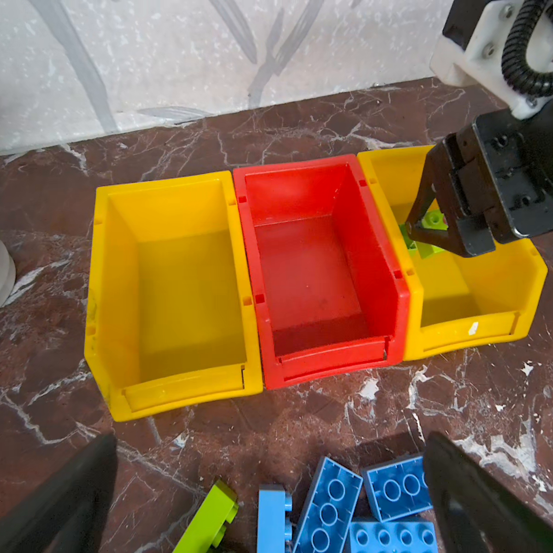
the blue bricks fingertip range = 185mm
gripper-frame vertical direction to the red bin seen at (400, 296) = down
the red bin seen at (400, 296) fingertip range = 181mm
